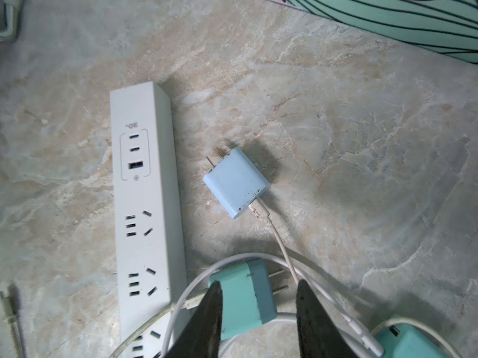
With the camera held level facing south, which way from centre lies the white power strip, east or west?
east

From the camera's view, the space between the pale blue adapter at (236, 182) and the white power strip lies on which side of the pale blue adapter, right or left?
left

